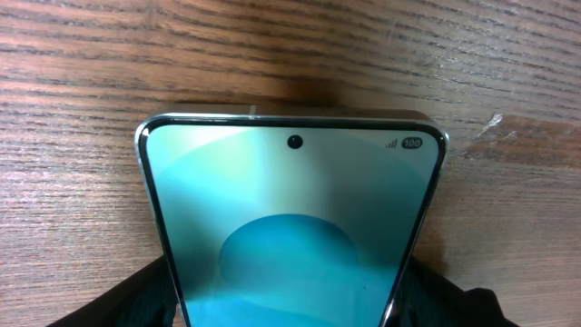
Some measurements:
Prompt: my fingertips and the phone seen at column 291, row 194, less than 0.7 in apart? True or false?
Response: False.

